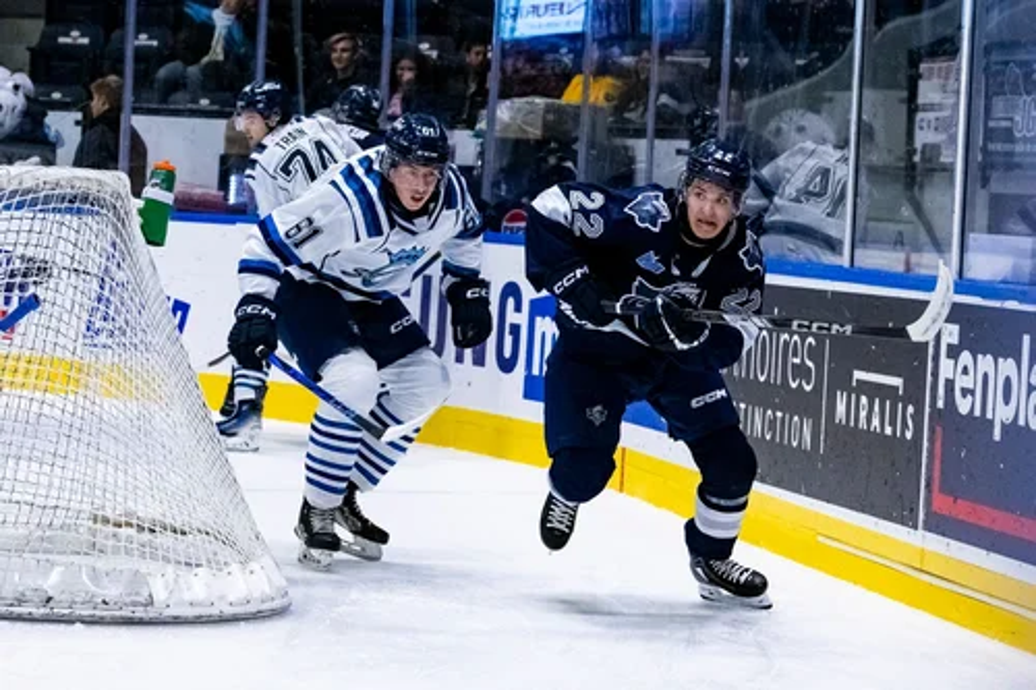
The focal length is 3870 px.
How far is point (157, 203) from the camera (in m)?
10.008
